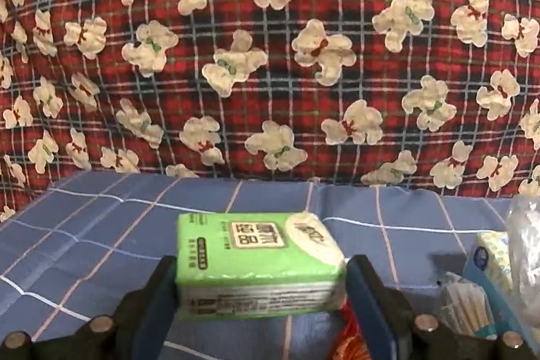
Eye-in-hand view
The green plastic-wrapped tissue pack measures 62 mm across.
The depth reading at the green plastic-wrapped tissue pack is 110 mm.
